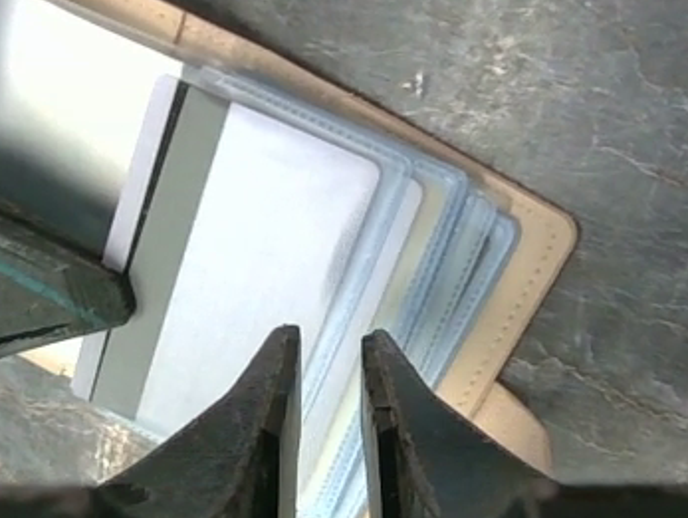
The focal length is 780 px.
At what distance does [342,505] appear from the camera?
19.5 centimetres

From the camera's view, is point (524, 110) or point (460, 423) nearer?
point (460, 423)

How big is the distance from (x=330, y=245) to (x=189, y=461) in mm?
88

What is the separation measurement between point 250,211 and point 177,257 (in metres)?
0.02

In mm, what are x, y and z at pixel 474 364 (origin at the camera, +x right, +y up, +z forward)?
(29, -23, 172)

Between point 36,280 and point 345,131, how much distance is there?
0.08 metres

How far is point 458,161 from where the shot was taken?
0.17 m

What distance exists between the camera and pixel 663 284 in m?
0.15

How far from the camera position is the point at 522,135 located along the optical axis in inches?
6.22

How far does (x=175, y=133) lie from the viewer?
0.563 feet

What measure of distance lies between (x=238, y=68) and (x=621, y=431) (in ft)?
0.39

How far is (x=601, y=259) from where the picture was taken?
15.6 centimetres

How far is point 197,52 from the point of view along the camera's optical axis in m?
0.18

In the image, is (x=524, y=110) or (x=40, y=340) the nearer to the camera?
(x=524, y=110)

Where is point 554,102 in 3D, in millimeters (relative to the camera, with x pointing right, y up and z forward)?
(42, 31, 153)

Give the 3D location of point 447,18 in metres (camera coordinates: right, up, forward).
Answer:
(0.021, 0.050, 0.160)

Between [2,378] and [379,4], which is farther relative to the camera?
[2,378]

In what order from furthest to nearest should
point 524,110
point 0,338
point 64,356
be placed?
point 64,356, point 0,338, point 524,110

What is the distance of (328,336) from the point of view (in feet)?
0.58

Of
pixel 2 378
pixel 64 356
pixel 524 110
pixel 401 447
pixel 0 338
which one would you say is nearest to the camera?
pixel 401 447

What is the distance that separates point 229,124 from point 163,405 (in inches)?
2.86

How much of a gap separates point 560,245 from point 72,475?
181mm

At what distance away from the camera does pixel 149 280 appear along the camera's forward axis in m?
0.18
